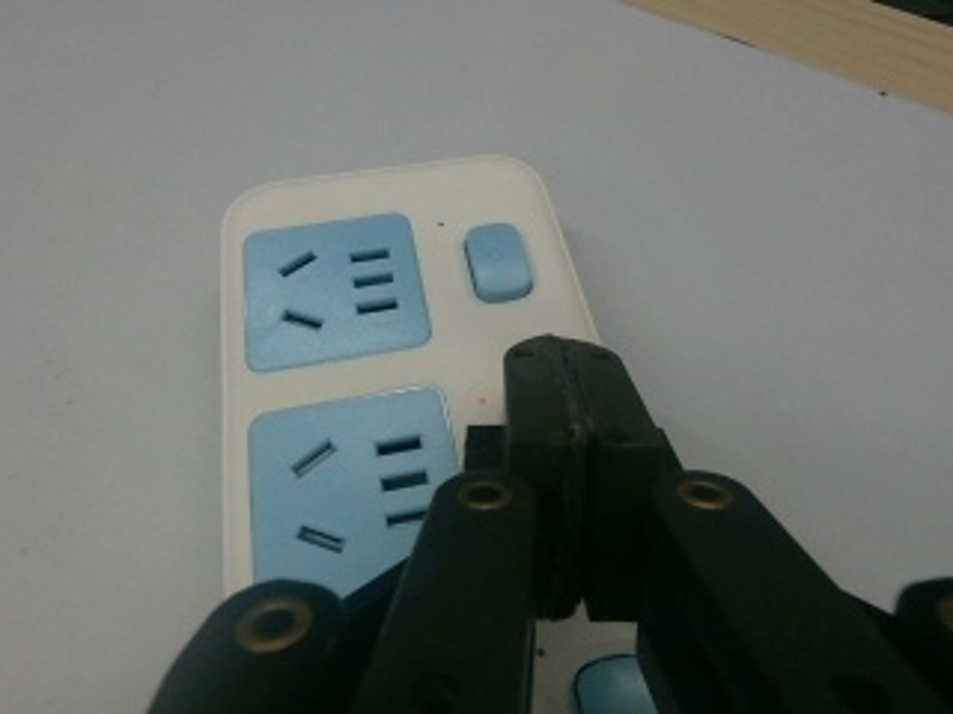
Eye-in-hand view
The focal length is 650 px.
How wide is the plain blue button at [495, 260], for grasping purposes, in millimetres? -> 13
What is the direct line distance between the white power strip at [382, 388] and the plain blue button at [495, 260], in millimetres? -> 35
